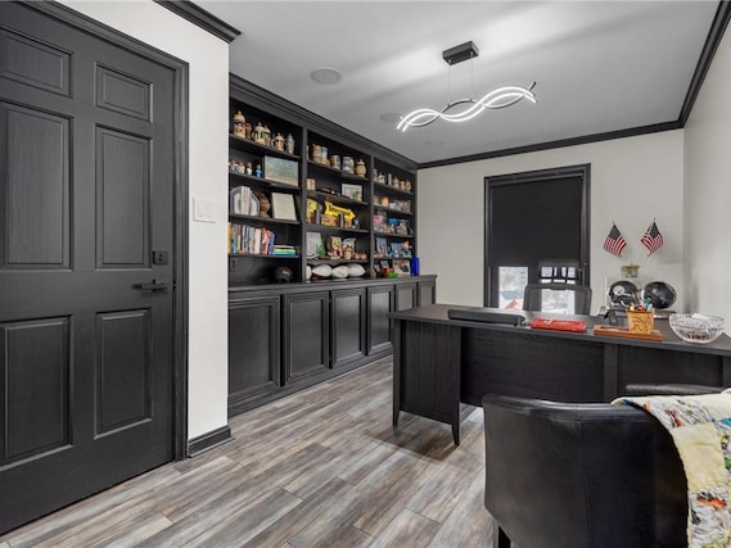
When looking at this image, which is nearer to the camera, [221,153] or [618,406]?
[618,406]

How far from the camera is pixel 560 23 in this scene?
2.23 meters

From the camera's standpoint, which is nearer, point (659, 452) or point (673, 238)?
point (659, 452)

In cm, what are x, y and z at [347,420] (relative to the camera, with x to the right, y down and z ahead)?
(-13, 110, 280)

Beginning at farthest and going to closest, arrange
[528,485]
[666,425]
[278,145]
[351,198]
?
1. [351,198]
2. [278,145]
3. [528,485]
4. [666,425]

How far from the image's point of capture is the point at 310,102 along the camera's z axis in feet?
11.2

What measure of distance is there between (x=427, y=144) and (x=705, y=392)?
3836 mm

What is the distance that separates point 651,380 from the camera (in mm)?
1775

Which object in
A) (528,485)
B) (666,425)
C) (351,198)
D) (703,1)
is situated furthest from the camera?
(351,198)

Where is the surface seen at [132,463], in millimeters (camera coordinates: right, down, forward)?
(-1256, 1028, 2033)

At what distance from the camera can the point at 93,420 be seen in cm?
189

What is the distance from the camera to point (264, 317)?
306 cm

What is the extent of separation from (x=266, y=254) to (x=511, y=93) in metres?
2.28

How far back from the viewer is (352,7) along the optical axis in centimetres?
212

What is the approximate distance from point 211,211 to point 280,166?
1273 millimetres

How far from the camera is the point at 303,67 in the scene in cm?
278

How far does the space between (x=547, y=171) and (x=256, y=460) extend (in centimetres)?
434

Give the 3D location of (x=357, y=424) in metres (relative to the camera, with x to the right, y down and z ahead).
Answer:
(-0.06, 1.10, 2.74)

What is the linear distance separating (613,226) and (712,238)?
1.61 metres

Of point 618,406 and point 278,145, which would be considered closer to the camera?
point 618,406

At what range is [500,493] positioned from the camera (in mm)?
1241

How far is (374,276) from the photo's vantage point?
468 cm

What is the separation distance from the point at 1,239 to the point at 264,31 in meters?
1.82
